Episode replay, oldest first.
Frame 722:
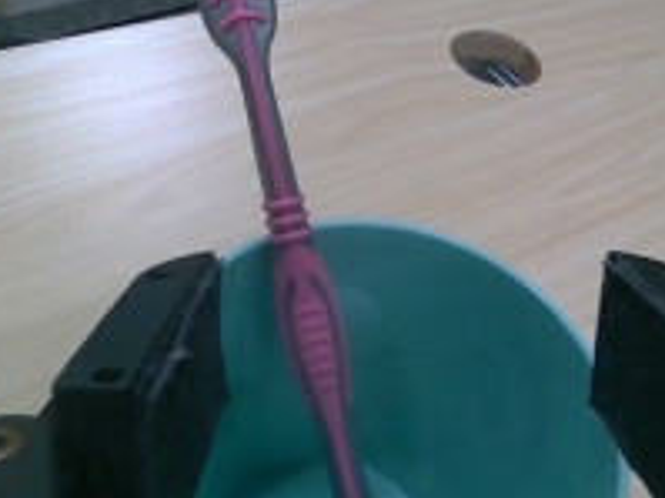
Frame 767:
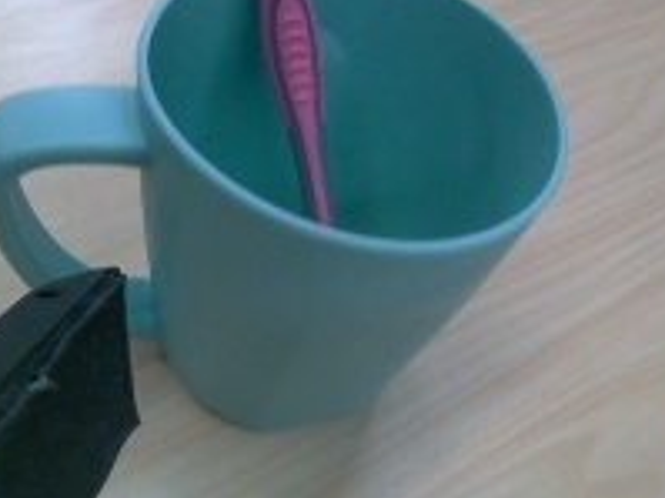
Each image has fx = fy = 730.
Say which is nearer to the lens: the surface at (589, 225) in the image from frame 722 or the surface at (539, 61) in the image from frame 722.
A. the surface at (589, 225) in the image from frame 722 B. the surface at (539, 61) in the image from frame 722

A. the surface at (589, 225) in the image from frame 722

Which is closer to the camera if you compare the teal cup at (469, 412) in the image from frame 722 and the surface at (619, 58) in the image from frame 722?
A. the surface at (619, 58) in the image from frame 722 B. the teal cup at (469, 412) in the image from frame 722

B. the teal cup at (469, 412) in the image from frame 722

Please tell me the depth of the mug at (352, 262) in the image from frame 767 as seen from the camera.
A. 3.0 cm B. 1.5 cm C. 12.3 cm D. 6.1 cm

C. 12.3 cm

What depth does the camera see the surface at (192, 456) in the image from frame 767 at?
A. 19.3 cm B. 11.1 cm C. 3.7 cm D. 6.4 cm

A. 19.3 cm

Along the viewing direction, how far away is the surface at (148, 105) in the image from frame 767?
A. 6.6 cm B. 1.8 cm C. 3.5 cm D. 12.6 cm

D. 12.6 cm

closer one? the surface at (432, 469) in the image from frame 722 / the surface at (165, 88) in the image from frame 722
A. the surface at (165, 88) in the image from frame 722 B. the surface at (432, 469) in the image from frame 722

B. the surface at (432, 469) in the image from frame 722

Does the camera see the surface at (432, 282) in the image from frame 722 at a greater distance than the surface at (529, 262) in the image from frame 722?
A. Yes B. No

B. No

